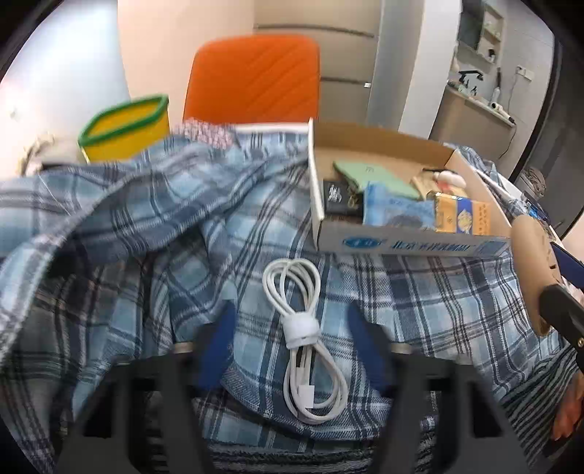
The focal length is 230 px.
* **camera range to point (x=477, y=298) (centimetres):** 16.0
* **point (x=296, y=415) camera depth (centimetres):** 10.4
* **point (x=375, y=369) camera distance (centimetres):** 7.3
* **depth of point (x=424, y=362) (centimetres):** 6.3
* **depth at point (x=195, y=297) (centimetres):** 15.2
